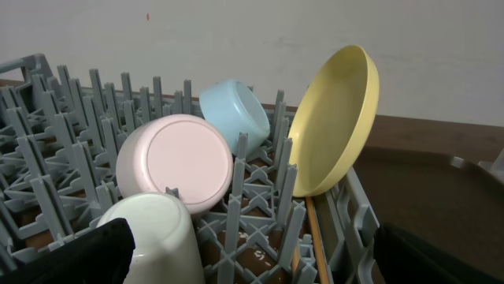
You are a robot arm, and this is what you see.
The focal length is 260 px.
How far should the end effector advance along its axis to be level with the dark brown serving tray near x=433, y=193? Reply in plain English.

Around 24.6 cm forward.

Relative distance to fingertips: is the dish rack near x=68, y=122 or the round yellow plate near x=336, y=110 closer? Reply in plain English.

Pretty sure it's the round yellow plate.

What forward distance along the gripper's axis separates the fingertips from the smooth light blue bowl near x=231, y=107? Reply in plain English.

Approx. 24.0 cm.

Does the extended centerline of the gripper come within 3 cm of the smooth light blue bowl?

No

